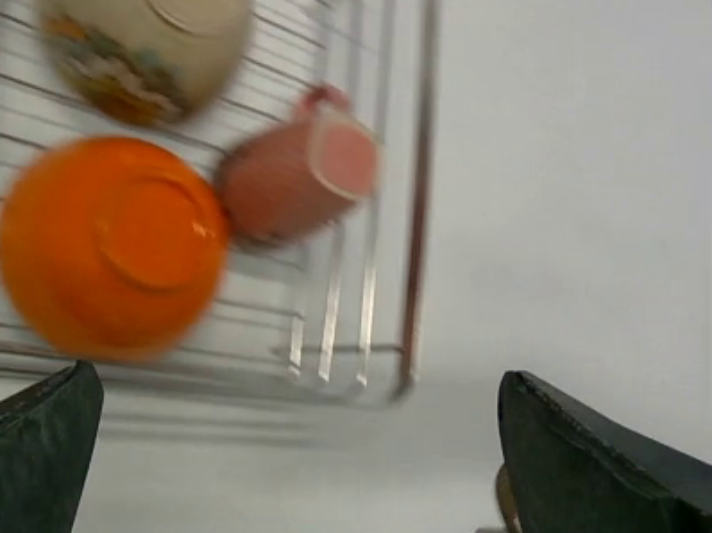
If the gripper's fingertips can travel only 27 centimeters, is the pink cup within reach?
1. Yes 2. No
1. Yes
is the smooth orange bowl near x=110, y=228 left of your jaws?
1. No 2. Yes
2. Yes
